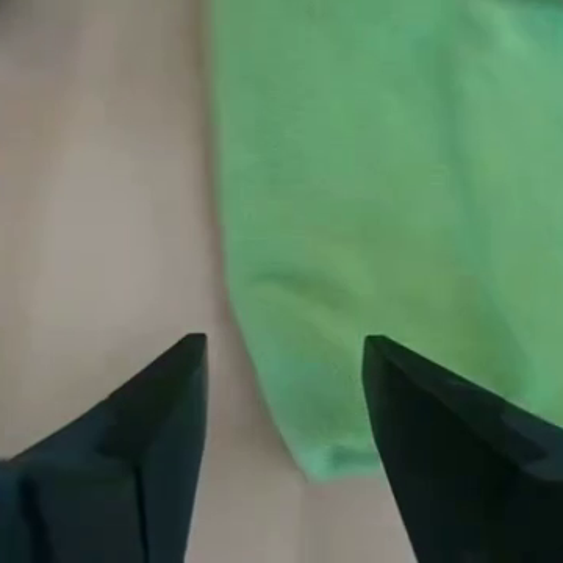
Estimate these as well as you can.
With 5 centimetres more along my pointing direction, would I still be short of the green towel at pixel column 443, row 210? yep
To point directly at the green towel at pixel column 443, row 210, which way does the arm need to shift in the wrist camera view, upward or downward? up
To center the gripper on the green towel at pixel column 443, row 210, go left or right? right
